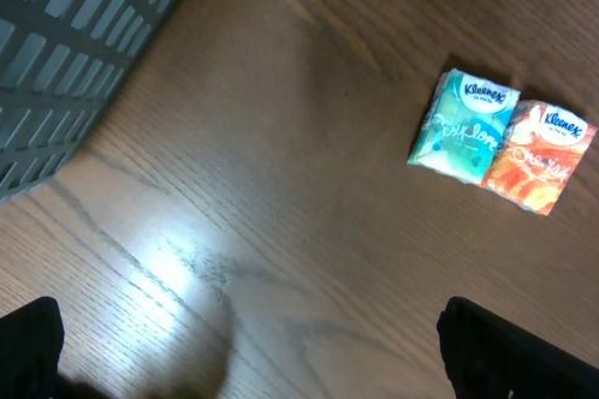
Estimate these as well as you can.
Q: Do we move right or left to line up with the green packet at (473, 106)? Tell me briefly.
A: For the green packet at (473, 106), it's right.
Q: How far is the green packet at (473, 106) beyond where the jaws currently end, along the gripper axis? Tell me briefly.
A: About 20.7 centimeters.
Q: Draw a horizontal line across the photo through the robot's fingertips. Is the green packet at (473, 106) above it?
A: Yes.
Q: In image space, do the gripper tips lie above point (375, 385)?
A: Yes.
